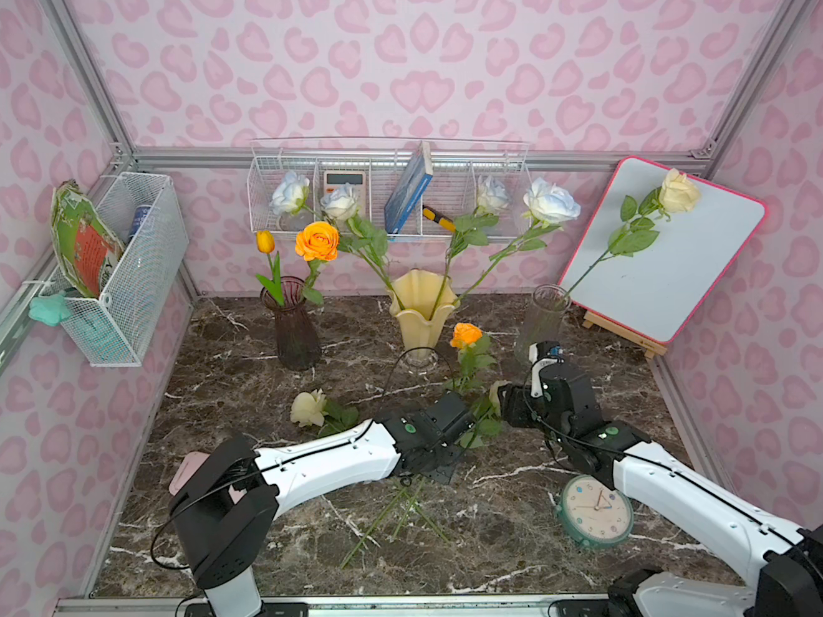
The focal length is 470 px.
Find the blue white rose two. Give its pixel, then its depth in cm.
(491, 196), 83.8 cm
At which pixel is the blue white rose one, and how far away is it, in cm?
(290, 196), 80.5 cm
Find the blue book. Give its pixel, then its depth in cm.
(412, 184), 89.4 cm
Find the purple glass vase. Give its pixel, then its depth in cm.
(298, 341), 106.0 cm
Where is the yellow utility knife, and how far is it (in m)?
(442, 222), 0.991 m
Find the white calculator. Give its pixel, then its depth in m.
(333, 179), 0.961 m
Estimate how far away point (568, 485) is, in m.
0.86
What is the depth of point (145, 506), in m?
0.88
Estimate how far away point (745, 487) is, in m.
0.93
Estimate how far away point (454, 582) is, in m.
0.80
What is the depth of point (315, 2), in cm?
78.6
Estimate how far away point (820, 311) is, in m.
0.76
